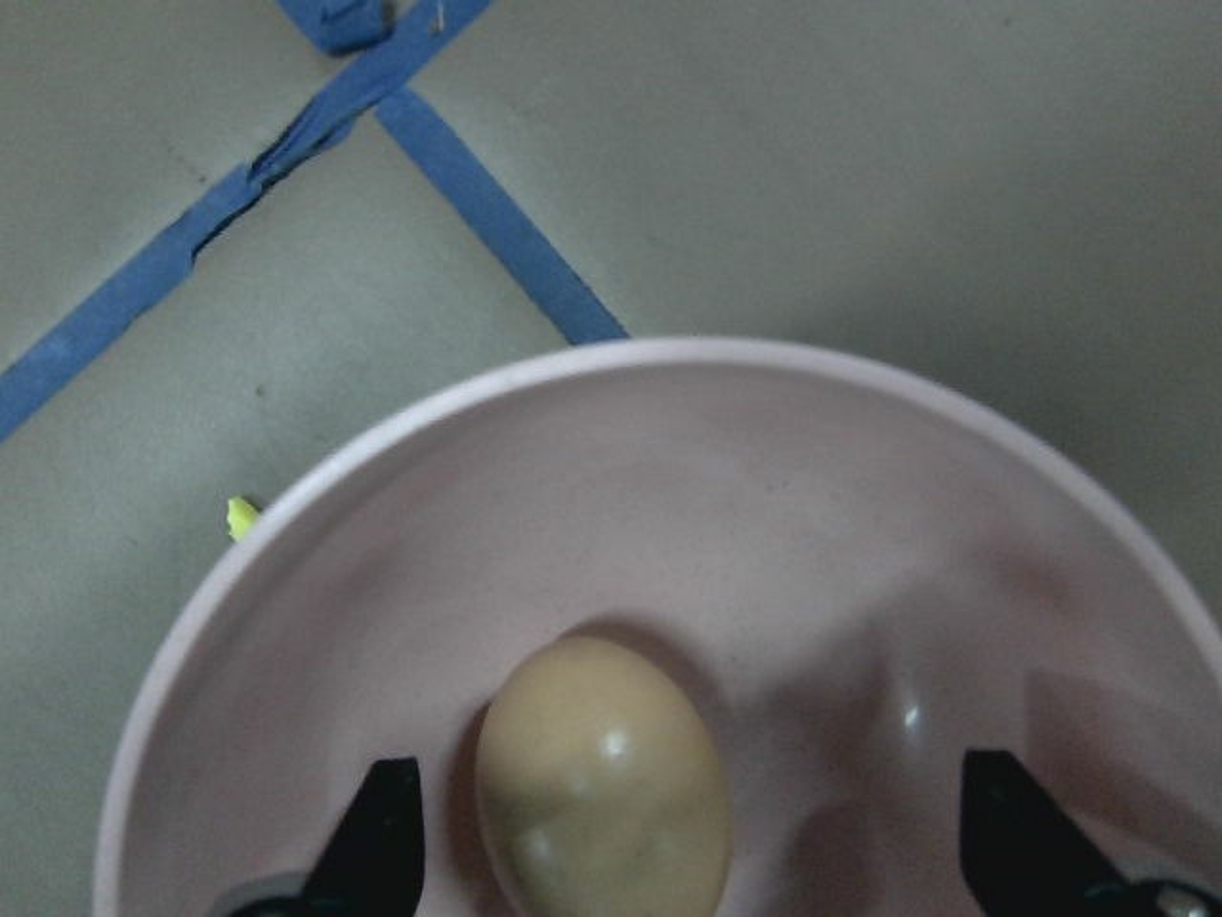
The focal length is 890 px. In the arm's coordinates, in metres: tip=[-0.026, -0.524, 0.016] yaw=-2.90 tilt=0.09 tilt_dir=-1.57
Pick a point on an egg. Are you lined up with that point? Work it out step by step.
Egg: pixel (602, 782)
Going straight down, the gripper lands at: (684, 779)
Gap right in the image ≈ -0.015 m
Gap up in the image ≈ 0.006 m
Image right, in the arm's axes = (cos(yaw), sin(yaw)) = (cos(-2.90), sin(-2.90)) = (-0.971, -0.239)
Image up, in the arm's axes = (-sin(yaw), cos(yaw)) = (0.239, -0.971)
Move = gap right × image right + gap up × image up = -0.015 × (-0.971, -0.239) + 0.006 × (0.239, -0.971) = (0.016, -0.002) m
Target = tip + move = (-0.026, -0.524) + (0.016, -0.002) = (-0.010, -0.526) m
Distance to move = √(0.016² + (-0.002)²) = 0.016 m
Lined up (within 0.02 m)? 0.016 < 0.02, so yes
